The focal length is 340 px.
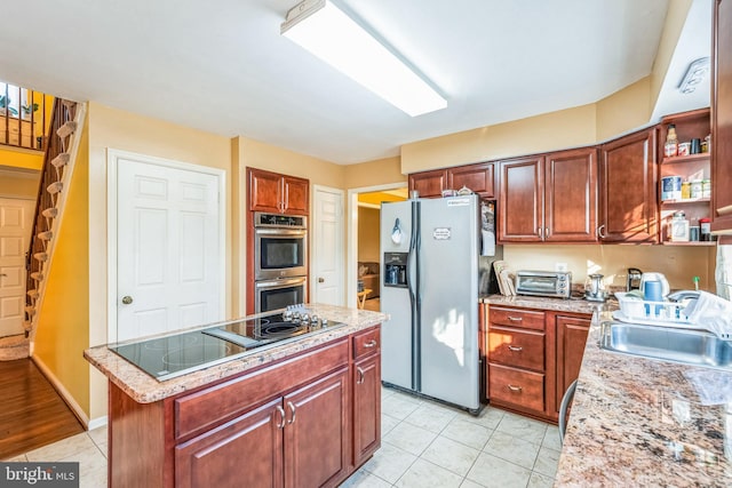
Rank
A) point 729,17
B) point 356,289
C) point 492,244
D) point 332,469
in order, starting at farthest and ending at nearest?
point 356,289 > point 492,244 > point 332,469 > point 729,17

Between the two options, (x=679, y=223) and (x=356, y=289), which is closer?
(x=679, y=223)

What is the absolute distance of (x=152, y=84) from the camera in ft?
7.43

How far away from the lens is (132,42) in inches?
71.8

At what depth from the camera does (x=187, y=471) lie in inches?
46.8

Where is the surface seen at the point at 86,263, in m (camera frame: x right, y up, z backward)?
(-2.11, -0.15, -2.56)

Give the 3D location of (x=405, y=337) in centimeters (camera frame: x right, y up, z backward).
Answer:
(36, -85, -307)

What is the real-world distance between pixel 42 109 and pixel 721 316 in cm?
705

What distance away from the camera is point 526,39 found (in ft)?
5.94

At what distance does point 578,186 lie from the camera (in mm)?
2715

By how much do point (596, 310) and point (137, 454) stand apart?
271cm

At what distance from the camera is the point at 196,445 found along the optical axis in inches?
47.8

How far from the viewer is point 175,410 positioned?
1155 millimetres

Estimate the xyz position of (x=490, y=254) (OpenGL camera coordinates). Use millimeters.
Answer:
(1062, -88, -2900)

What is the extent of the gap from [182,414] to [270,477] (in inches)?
21.7

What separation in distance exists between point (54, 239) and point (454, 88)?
377 cm

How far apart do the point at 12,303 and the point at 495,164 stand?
663 centimetres

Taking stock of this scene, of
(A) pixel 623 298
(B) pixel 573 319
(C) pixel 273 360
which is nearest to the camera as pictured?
(C) pixel 273 360

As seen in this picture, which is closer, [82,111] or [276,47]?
[276,47]

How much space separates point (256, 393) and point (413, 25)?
1871mm

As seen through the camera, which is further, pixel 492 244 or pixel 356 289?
pixel 356 289

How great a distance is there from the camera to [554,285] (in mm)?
2865

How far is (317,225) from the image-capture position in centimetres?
415
